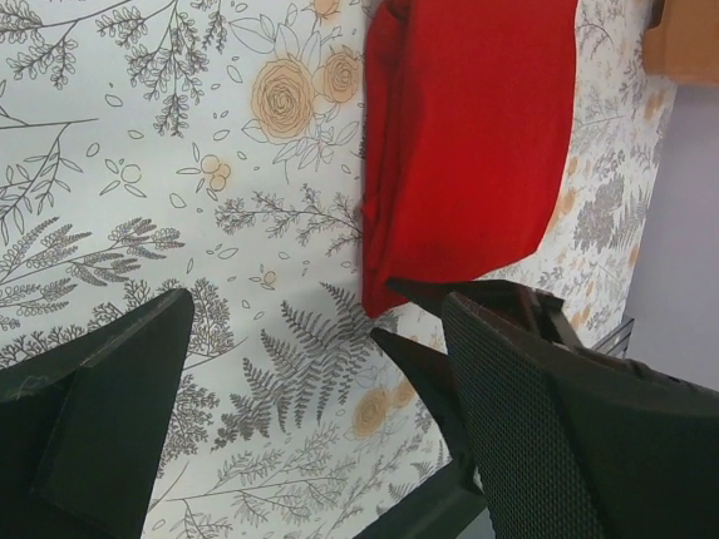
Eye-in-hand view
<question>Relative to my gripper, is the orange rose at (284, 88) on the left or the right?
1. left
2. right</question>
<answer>1.</answer>
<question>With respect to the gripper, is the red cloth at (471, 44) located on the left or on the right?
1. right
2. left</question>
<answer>1.</answer>
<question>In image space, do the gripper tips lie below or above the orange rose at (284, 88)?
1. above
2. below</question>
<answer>2.</answer>
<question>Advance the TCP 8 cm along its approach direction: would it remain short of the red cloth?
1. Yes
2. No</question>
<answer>1.</answer>
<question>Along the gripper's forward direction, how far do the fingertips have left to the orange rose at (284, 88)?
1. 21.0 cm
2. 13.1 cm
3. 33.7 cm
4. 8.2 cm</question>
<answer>2.</answer>
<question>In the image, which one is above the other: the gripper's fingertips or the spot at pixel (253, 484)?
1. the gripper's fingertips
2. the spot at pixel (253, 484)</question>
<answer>1.</answer>
